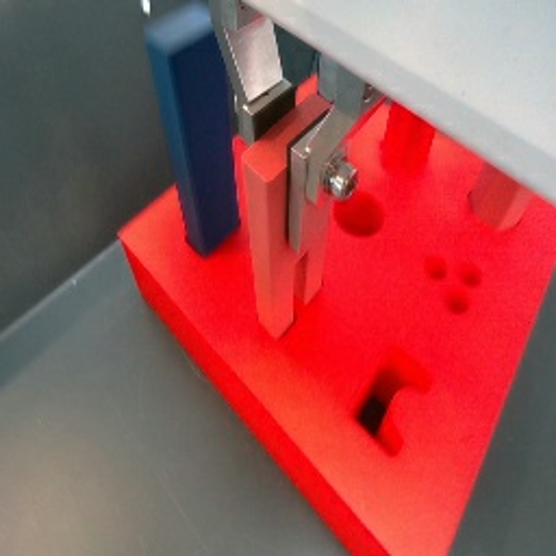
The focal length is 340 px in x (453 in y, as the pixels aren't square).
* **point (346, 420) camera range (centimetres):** 16.6
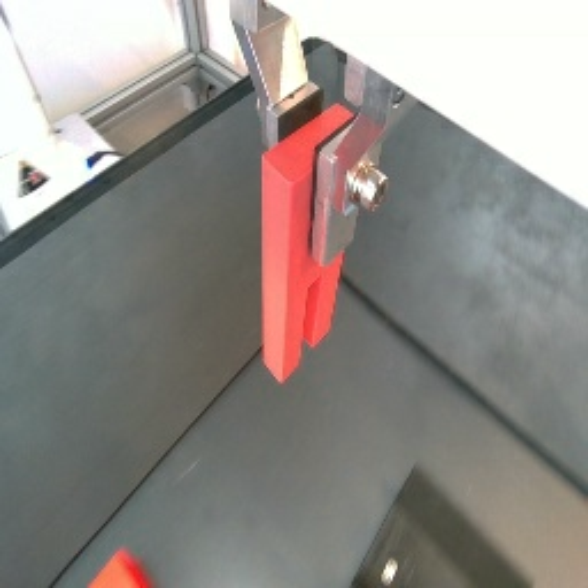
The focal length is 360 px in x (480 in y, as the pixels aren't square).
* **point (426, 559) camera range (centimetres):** 35.0
